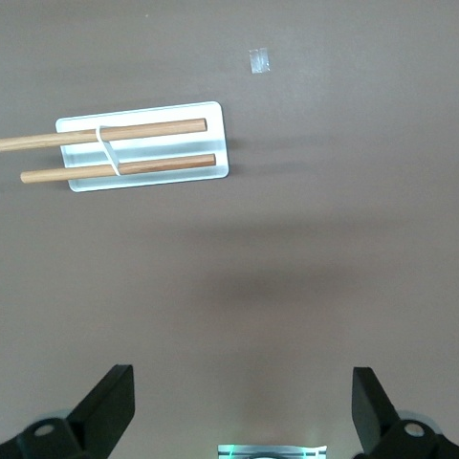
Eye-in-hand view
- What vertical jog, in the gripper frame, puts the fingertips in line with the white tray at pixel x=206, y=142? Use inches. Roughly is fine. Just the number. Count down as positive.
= -6
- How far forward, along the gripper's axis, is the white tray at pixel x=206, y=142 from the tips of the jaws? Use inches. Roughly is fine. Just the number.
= 15
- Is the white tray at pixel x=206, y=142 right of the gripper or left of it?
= left
